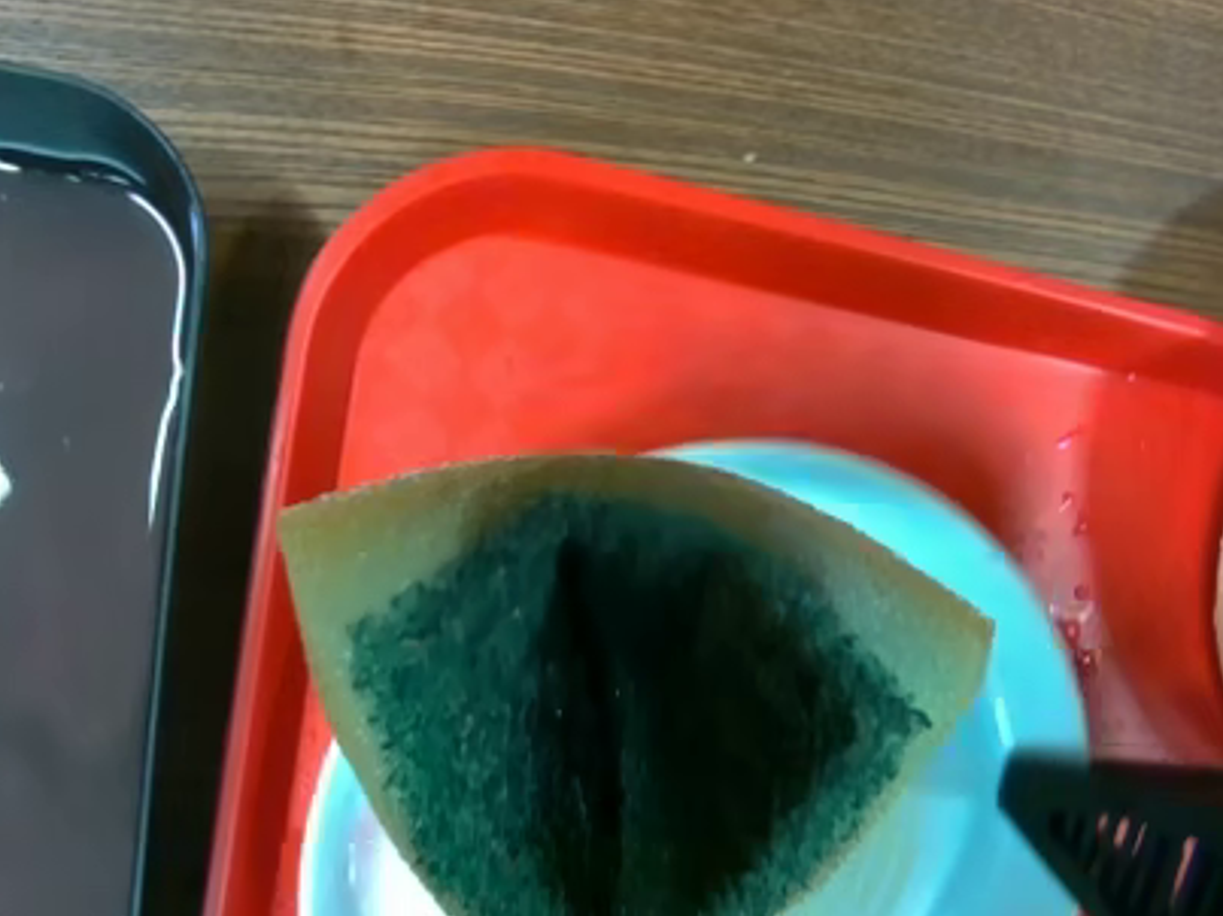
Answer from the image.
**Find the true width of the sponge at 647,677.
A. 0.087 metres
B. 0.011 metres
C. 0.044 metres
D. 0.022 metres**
C. 0.044 metres

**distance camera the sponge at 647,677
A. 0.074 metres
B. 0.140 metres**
A. 0.074 metres

